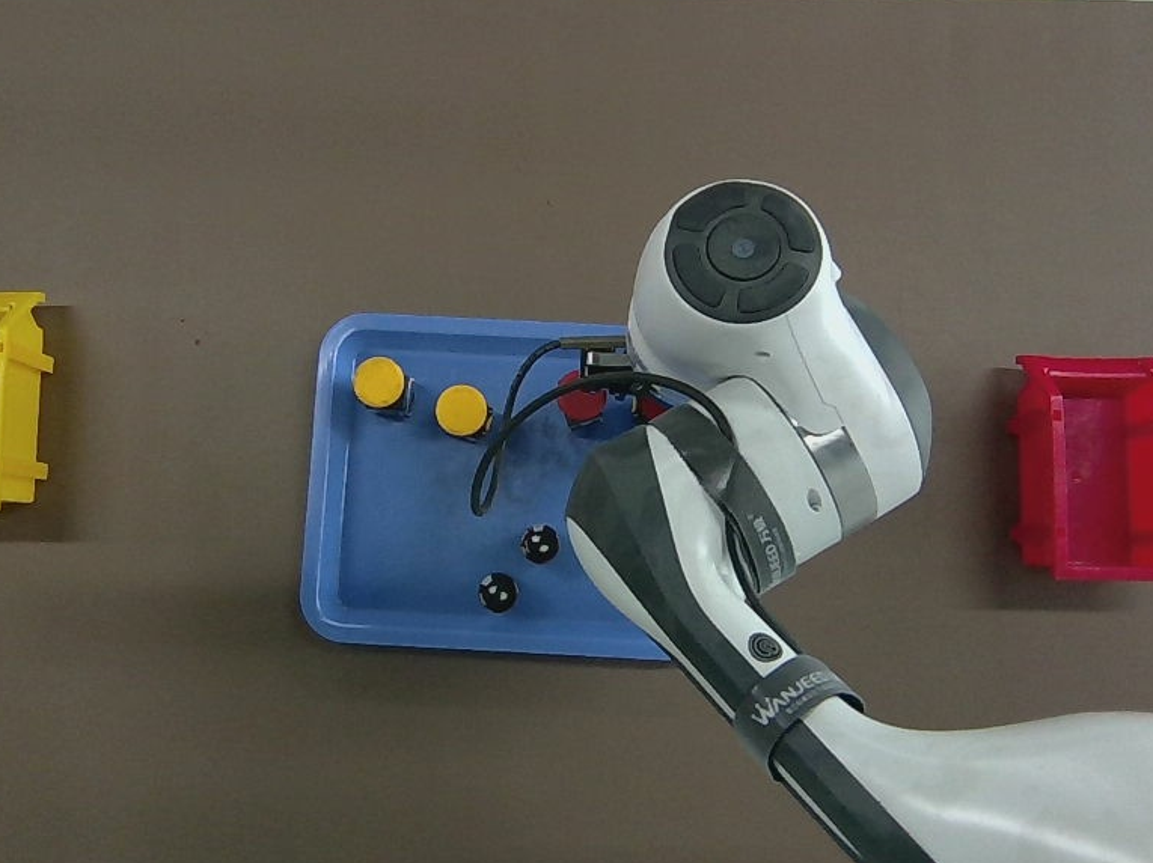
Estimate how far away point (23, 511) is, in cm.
84.2
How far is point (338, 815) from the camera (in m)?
0.818
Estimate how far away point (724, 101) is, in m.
0.888
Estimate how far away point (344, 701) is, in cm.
83.5
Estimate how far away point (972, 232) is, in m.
0.879
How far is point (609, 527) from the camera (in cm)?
47.0
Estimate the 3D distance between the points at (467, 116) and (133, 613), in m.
0.501
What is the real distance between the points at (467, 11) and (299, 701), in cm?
59.9
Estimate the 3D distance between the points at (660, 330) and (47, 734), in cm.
62.2
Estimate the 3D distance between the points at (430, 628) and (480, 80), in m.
0.466
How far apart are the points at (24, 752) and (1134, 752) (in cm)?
77.9
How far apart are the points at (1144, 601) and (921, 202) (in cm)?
37.5
